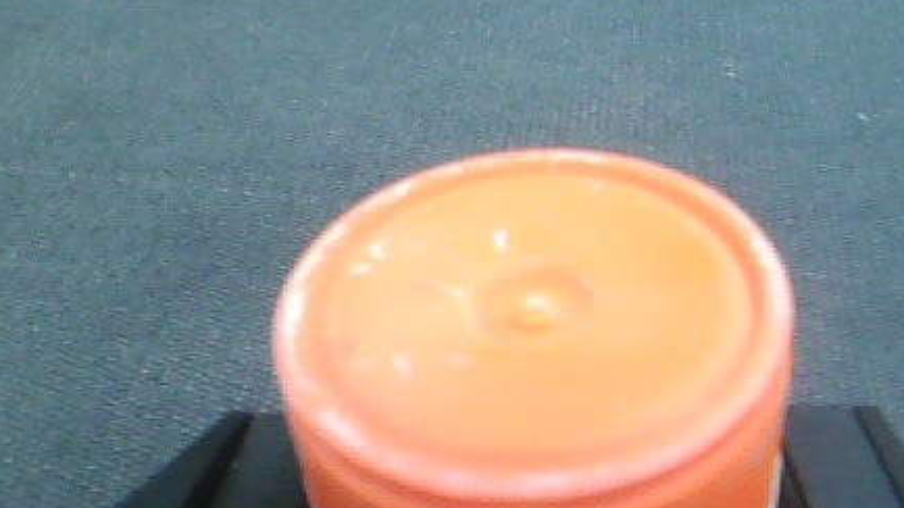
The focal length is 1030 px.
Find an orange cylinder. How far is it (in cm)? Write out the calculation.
Position in the image: (534, 344)
Endpoints: (294, 439), (780, 439)
Size in pixels = 780 − 294 = 486 px
True size ≈ 3.7 cm
Depth = focal length × true size ÷ size in pixels = 1030 × 3.7 ÷ 486 = 7.8 cm
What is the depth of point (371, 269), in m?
0.09
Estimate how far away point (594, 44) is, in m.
0.28
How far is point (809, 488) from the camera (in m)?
0.09
